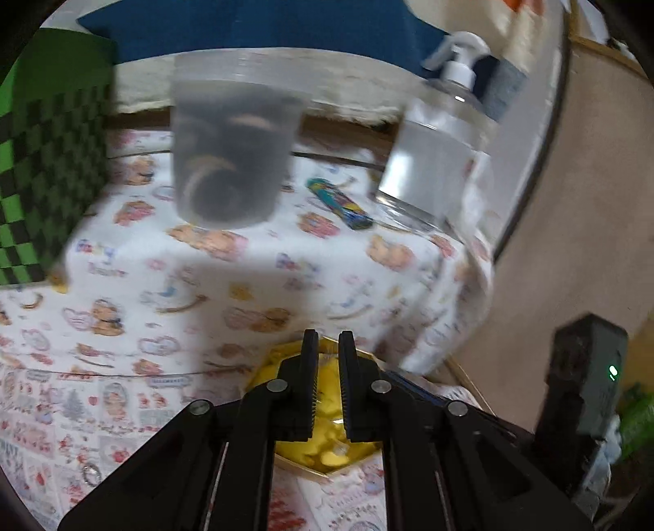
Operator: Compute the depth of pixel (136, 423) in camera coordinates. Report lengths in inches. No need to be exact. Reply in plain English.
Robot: 5 in from the camera.
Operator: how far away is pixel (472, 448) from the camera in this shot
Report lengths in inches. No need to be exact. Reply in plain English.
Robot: Roughly 2 in.
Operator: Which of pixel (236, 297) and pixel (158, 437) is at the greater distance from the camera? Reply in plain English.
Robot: It would be pixel (236, 297).
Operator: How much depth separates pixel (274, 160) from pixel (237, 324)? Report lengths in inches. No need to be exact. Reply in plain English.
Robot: It's 2 in farther away.
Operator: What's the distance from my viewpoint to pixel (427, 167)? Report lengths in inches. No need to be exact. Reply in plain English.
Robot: It's 8 in away.
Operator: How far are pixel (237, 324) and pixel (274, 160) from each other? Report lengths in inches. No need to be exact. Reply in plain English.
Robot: The distance is about 5 in.
